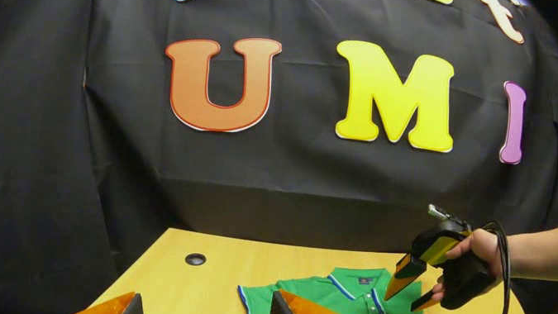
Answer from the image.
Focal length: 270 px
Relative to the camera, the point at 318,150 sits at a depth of six hundred fifty-one millimetres.
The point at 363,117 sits six hundred thirty-five millimetres from the camera.
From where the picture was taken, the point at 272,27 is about six hundred forty-one millimetres away.
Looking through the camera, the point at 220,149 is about six hundred sixty-seven millimetres away.
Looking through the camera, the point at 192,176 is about six hundred seventy-seven millimetres away.
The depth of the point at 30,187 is four hundred twenty-five millimetres.
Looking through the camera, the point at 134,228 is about six hundred ninety-eight millimetres away.
